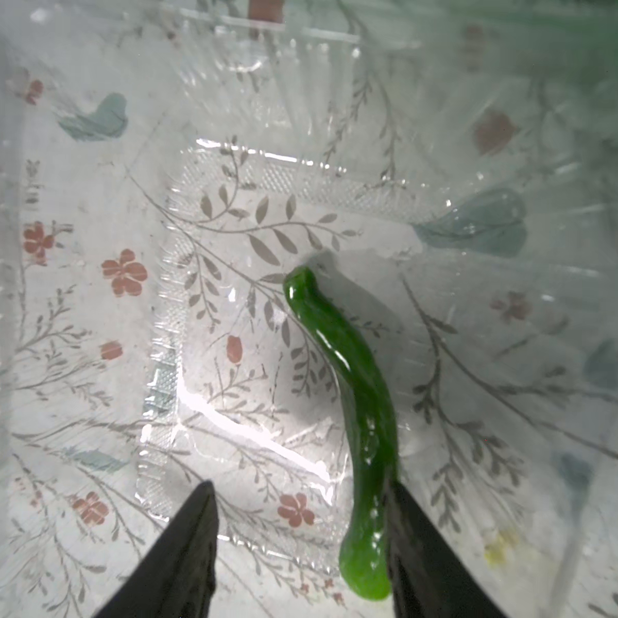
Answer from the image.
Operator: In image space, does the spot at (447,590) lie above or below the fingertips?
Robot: The spot at (447,590) appears below the fingertips in the photo.
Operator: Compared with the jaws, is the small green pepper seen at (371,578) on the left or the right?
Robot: Right.
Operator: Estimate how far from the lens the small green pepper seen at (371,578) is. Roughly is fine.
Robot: I'd estimate 0.11 meters.
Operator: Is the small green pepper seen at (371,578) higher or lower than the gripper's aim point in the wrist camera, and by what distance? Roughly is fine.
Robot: Go 0.04 meters down.
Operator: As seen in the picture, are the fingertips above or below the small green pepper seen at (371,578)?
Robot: In the picture, the fingertips are above the small green pepper seen at (371,578).
